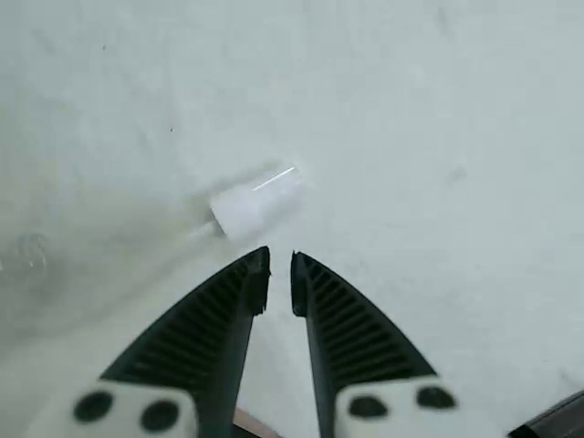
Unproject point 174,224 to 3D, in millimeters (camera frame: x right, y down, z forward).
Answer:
(-64, 3, 206)

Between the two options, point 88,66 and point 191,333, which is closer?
point 191,333

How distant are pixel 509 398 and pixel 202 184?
20.4cm

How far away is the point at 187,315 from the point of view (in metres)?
0.104

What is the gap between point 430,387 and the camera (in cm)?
8.0

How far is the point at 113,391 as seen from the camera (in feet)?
0.252

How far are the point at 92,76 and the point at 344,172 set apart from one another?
129 mm

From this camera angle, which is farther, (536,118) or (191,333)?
(536,118)

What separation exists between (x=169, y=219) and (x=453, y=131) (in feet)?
0.510

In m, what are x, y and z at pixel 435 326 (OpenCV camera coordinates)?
(0.072, 0.058, 0.223)

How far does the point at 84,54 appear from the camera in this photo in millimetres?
192

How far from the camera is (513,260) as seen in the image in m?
0.225

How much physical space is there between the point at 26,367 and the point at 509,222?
0.855 ft

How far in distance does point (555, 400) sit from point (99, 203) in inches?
10.54

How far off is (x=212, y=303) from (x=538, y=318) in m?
0.199

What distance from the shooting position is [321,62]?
0.688ft

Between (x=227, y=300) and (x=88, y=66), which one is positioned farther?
(x=88, y=66)

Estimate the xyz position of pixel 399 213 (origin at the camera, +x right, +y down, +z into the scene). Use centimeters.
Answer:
(5.1, -0.3, 21.7)

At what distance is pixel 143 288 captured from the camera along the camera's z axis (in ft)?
0.684

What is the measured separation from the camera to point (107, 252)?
0.205m

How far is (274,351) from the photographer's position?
0.218 metres
